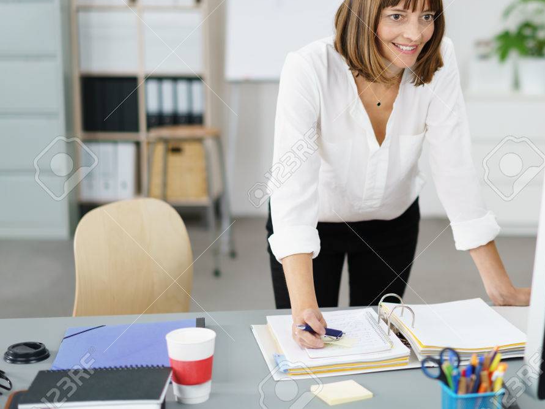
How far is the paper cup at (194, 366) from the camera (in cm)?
214.7
